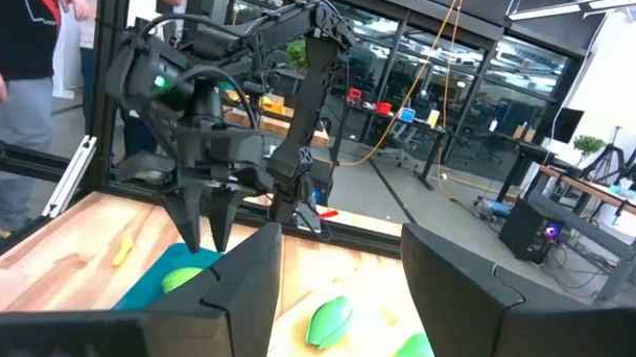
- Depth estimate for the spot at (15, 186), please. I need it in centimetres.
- Roughly 58.0 cm
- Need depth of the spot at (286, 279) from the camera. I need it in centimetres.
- Roughly 56.1 cm
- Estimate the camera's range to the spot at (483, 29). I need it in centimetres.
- Roughly 415.6 cm
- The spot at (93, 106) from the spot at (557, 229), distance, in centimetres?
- Roughly 365.1 cm
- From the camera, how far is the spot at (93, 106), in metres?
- Roughly 0.589 m
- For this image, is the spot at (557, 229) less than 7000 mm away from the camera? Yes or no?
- Yes
